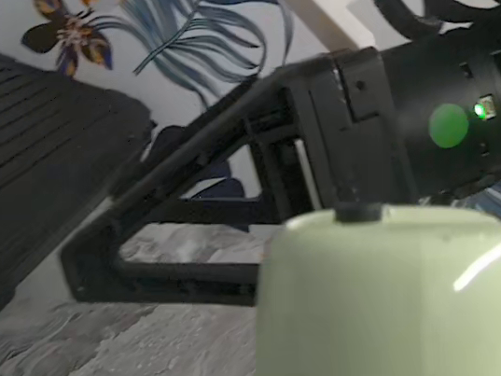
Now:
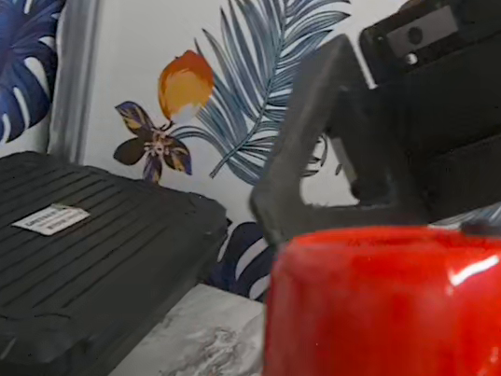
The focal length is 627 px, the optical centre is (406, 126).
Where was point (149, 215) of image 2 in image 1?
[64, 112]
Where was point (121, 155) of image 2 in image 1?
[30, 41]
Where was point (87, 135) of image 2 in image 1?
out of view
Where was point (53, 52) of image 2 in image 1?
out of view
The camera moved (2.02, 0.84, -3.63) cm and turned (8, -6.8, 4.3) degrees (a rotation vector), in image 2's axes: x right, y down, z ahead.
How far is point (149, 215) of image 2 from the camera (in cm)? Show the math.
Same point in image 1: (64, 112)
Lens distortion: small, but non-square pixels can throw off triangulation
Estimated depth ≈ 67.0 cm
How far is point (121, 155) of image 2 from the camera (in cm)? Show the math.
Same point in image 1: (30, 41)
Lens distortion: small, but non-square pixels can throw off triangulation
Estimated depth ≈ 80.0 cm
